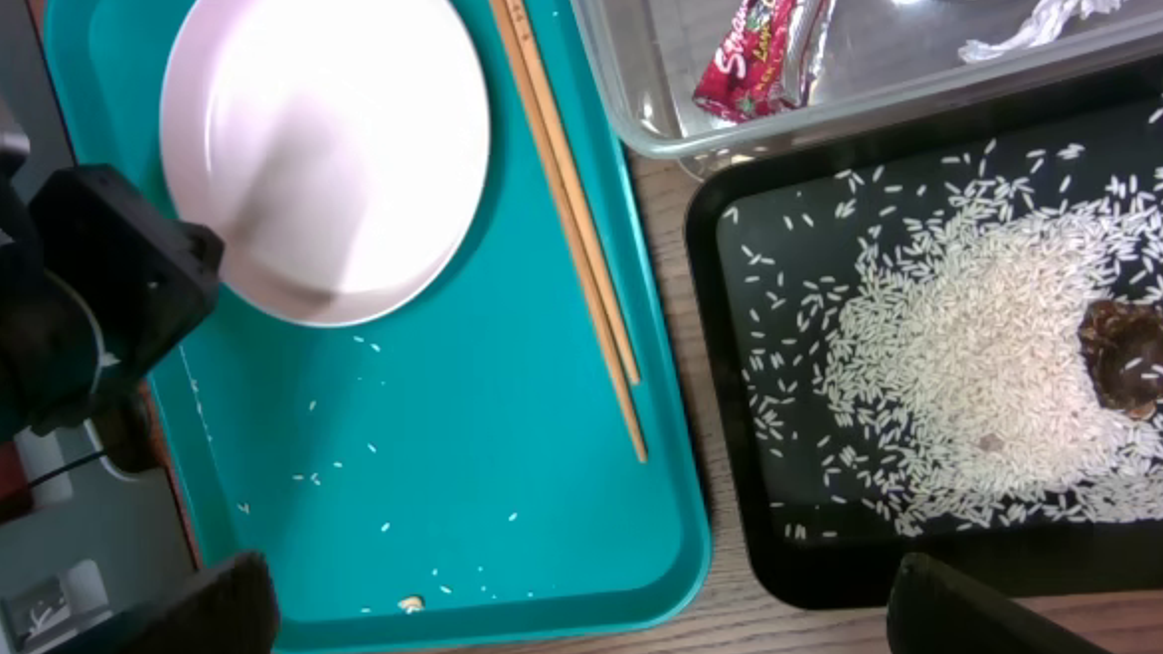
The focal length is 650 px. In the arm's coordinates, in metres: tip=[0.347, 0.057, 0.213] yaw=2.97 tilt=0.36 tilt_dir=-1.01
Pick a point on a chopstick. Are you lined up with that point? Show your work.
Chopstick: at (555, 171)
Spot straight below the gripper: (692, 353)
Offset right in the picture ~ -0.066 m
Offset up in the picture ~ 0.083 m
Picture right, in the arm's axes = (cos(yaw), sin(yaw)) = (cos(2.97), sin(2.97)) = (-0.985, 0.171)
Picture up, in the arm's axes = (-sin(yaw), cos(yaw)) = (-0.171, -0.985)
Move = offset right * picture right + offset up * picture up = -0.066 * (-0.985, 0.171) + 0.083 * (-0.171, -0.985) = (0.051, -0.093) m
New position = tip + move = (0.347, 0.057) + (0.051, -0.093) = (0.398, -0.036) m
Distance to move = sqrt(0.051**2 + (-0.093)**2) = 0.106 m
Lined up (within 0.02 m)? 0.106 >= 0.02, so no
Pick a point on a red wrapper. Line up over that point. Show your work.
Red wrapper: at (758, 76)
Spot straight below the gripper: (692, 353)
Offset right in the picture ~ 0.023 m
Offset up in the picture ~ 0.118 m
Picture right, in the arm's axes = (cos(yaw), sin(yaw)) = (cos(2.97), sin(2.97)) = (-0.985, 0.171)
Picture up, in the arm's axes = (-sin(yaw), cos(yaw)) = (-0.171, -0.985)
Move = offset right * picture right + offset up * picture up = 0.023 * (-0.985, 0.171) + 0.118 * (-0.171, -0.985) = (-0.043, -0.112) m
New position = tip + move = (0.347, 0.057) + (-0.043, -0.112) = (0.304, -0.055) m
Distance to move = sqrt((-0.043)**2 + (-0.112)**2) = 0.120 m
Lined up before the move (within 0.02 m)? 0.120 >= 0.02, so no
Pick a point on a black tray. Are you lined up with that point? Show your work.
Black tray: at (1036, 559)
Spot straight below the gripper: (692, 353)
Offset right in the picture ~ 0.147 m
Offset up in the picture ~ -0.079 m
Picture right, in the arm's axes = (cos(yaw), sin(yaw)) = (cos(2.97), sin(2.97)) = (-0.985, 0.171)
Picture up, in the arm's axes = (-sin(yaw), cos(yaw)) = (-0.171, -0.985)
Move = offset right * picture right + offset up * picture up = 0.147 * (-0.985, 0.171) + (-0.079) * (-0.171, -0.985) = (-0.131, 0.103) m
New position = tip + move = (0.347, 0.057) + (-0.131, 0.103) = (0.216, 0.160) m
Distance to move = sqrt((-0.131)**2 + 0.103**2) = 0.167 m
Lined up (within 0.02 m)? 0.167 >= 0.02, so no
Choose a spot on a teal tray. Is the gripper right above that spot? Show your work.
Teal tray: at (541, 525)
Spot straight below the gripper: (692, 353)
Offset right in the picture ~ -0.074 m
Offset up in the picture ~ -0.094 m
Picture right, in the arm's axes = (cos(yaw), sin(yaw)) = (cos(2.97), sin(2.97)) = (-0.985, 0.171)
Picture up, in the arm's axes = (-sin(yaw), cos(yaw)) = (-0.171, -0.985)
Move = offset right * picture right + offset up * picture up = -0.074 * (-0.985, 0.171) + (-0.094) * (-0.171, -0.985) = (0.089, 0.080) m
New position = tip + move = (0.347, 0.057) + (0.089, 0.080) = (0.436, 0.137) m
Distance to move = sqrt(0.089**2 + 0.080**2) = 0.120 m
Lined up (within 0.02 m)? 0.120 >= 0.02, so no
